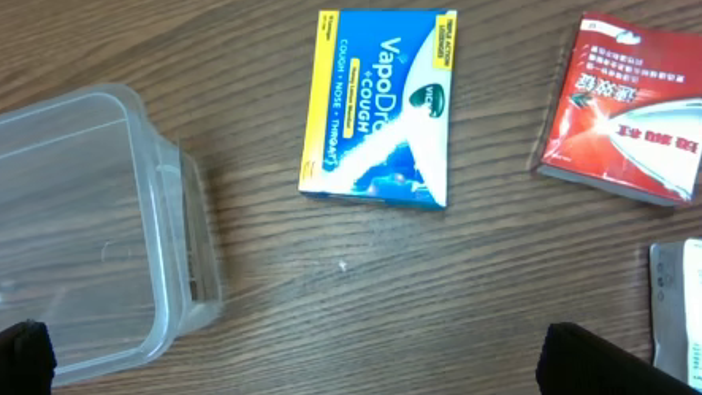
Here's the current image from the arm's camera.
The red packet at (633, 118) sits, compared with the container at (27, 219), to the right in the photo.
Sliding the red packet at (633, 118) over to the container at (27, 219) would move it in the image in this vertical direction: down.
